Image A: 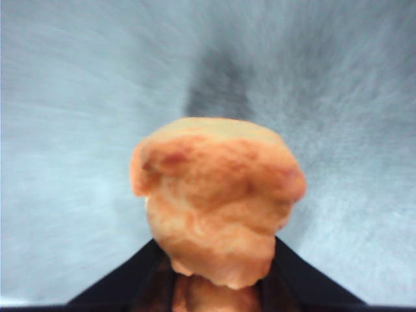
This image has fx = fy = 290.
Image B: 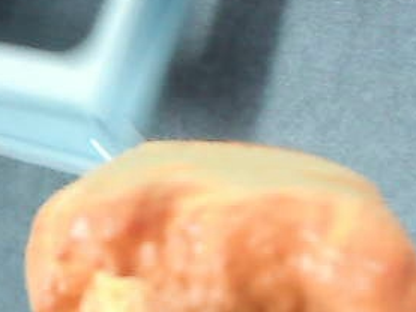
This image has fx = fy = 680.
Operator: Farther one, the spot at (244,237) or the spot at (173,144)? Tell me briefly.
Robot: My answer is the spot at (173,144).
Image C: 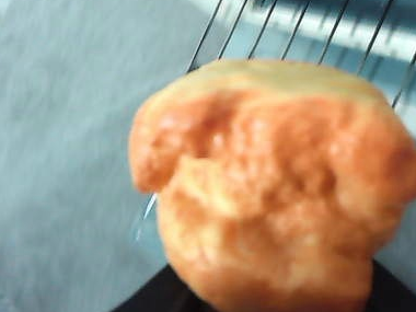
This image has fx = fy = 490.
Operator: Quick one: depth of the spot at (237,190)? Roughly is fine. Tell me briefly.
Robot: The depth is 7 centimetres.
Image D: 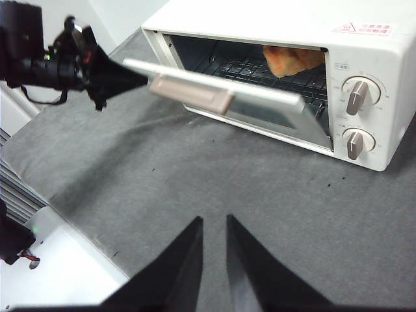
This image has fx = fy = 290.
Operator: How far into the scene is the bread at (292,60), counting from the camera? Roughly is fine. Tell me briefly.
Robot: 37 centimetres from the camera.
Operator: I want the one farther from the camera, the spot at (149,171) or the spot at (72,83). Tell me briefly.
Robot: The spot at (149,171) is deeper.
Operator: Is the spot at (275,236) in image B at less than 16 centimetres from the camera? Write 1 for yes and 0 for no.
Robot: 1
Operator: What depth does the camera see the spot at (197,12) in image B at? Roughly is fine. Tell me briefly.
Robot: Approximately 33 centimetres.
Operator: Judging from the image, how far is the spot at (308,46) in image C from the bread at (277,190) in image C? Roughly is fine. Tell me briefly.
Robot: Straight line: 24 centimetres.
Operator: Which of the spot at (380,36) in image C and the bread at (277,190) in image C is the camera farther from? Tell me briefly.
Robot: Probably the spot at (380,36) in image C.
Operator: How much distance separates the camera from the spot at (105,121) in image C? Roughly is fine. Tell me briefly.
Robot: It's 48 centimetres away.
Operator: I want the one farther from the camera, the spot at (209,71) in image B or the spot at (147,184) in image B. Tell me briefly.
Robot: The spot at (209,71) in image B, I'd say.
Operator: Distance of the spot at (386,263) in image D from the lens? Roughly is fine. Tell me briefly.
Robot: Looks like 33 centimetres.
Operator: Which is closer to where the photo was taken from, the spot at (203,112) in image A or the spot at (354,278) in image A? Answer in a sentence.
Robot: The spot at (203,112) in image A is the nearer one.
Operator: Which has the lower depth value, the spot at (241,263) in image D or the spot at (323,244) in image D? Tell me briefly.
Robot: Should be the spot at (241,263) in image D.
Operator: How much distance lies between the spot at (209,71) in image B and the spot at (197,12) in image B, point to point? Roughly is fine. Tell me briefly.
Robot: Roughly 3 centimetres in a straight line.
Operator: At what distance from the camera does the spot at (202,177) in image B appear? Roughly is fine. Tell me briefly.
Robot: Depth: 8 centimetres.
